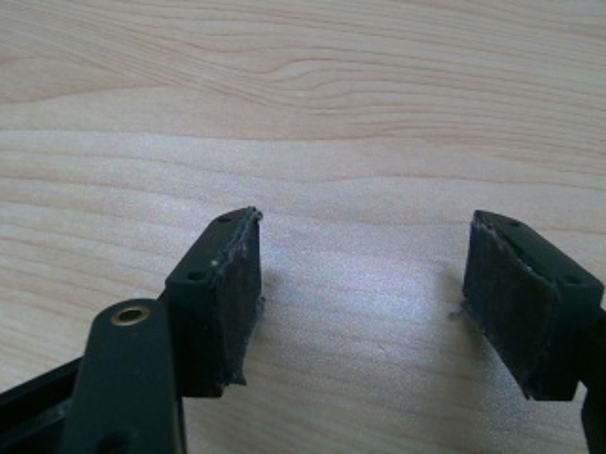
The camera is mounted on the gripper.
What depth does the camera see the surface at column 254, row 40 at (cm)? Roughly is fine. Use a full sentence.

The surface at column 254, row 40 sits 16 centimeters from the camera.

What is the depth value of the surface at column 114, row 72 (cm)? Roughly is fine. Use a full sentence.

From the viewpoint of this photo, the surface at column 114, row 72 is 15 centimeters away.

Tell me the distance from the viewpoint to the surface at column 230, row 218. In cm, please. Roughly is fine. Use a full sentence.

Along the camera's viewing axis, the surface at column 230, row 218 is 9 centimeters out.

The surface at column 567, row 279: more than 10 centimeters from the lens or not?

no

